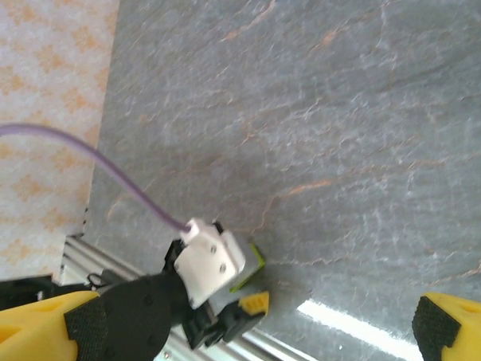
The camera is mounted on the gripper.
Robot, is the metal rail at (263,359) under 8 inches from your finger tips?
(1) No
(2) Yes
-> 1
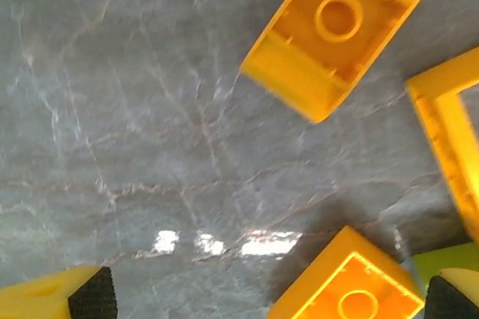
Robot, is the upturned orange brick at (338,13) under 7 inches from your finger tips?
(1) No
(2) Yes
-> 2
